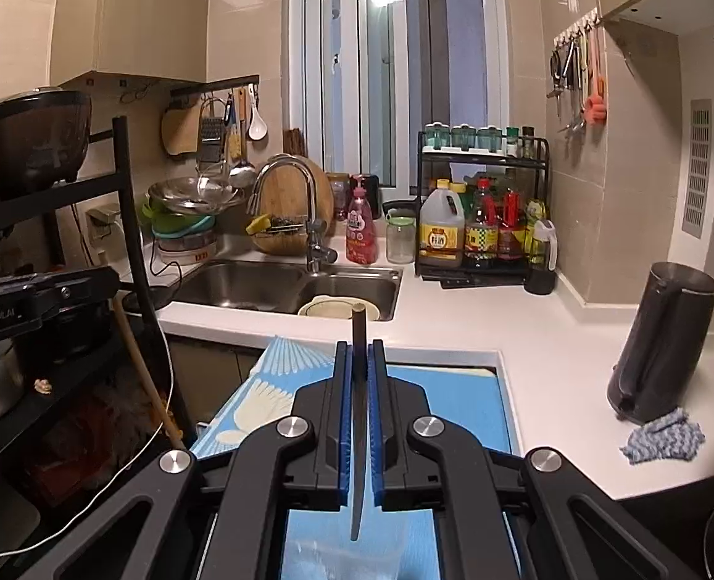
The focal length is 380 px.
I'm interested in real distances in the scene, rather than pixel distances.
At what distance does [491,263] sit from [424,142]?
40.6cm

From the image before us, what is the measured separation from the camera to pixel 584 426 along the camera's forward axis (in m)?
0.498

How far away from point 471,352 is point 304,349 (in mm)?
340

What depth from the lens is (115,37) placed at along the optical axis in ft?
2.260

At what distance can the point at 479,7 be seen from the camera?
3.236 feet

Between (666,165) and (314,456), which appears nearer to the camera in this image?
(314,456)

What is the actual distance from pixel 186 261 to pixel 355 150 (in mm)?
709

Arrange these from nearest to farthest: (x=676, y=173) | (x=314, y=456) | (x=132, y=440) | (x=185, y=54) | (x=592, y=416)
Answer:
(x=314, y=456) < (x=592, y=416) < (x=676, y=173) < (x=132, y=440) < (x=185, y=54)

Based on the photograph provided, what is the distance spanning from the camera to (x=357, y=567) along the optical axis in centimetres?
28.5

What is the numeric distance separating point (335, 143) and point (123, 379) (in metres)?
1.054

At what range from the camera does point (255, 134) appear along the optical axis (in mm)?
1198

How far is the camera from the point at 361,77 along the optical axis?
1182 millimetres

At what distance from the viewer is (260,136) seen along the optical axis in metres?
1.199

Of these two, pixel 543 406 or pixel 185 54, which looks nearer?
pixel 543 406

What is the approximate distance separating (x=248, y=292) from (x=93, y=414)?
26.53 inches

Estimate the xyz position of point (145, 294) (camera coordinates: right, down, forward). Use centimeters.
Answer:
(-50.7, 1.7, 81.0)

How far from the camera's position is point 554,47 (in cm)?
83.4

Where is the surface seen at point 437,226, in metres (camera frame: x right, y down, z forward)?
(0.229, -0.179, 1.047)

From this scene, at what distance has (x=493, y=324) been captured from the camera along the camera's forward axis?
2.714 ft

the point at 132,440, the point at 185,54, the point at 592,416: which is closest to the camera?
the point at 592,416

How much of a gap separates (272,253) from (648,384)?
117.6 centimetres

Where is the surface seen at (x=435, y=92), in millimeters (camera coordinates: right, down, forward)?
(272, -672, 1151)

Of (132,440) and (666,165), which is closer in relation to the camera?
(666,165)
